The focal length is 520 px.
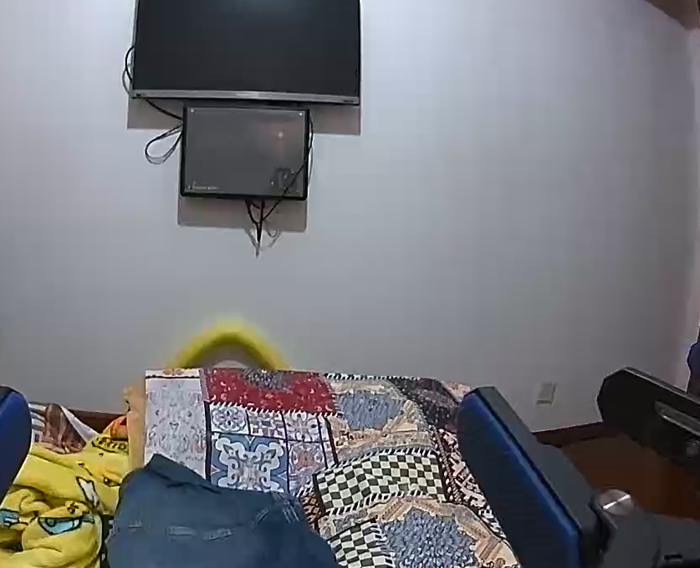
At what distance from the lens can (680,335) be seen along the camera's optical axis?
218.1 centimetres

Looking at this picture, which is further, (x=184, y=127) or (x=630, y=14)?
(x=630, y=14)

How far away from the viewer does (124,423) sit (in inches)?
29.63

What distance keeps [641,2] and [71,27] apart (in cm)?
243.2

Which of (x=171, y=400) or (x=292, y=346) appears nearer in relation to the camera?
(x=171, y=400)

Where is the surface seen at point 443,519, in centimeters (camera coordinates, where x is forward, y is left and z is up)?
(63.3, -13.7, -31.3)

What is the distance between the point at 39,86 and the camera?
1.390 metres

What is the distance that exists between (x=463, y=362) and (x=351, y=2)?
1331 millimetres

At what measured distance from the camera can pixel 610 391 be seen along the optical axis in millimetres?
144

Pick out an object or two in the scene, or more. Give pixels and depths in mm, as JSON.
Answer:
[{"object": "TV", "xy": [247, 38], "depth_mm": 1460}, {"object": "patchwork bedspread", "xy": [419, 543], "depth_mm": 578}]

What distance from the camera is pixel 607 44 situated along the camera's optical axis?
184.1 centimetres

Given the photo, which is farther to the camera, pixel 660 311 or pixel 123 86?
pixel 660 311

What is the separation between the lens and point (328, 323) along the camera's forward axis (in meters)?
1.749

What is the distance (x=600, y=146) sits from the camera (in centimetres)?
189.3

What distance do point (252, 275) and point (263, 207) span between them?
0.738 ft

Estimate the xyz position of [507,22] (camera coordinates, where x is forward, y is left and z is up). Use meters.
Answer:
(1.720, -0.644, 0.966)

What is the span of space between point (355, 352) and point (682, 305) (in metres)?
1.672

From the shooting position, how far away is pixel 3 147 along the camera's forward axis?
1.394 metres
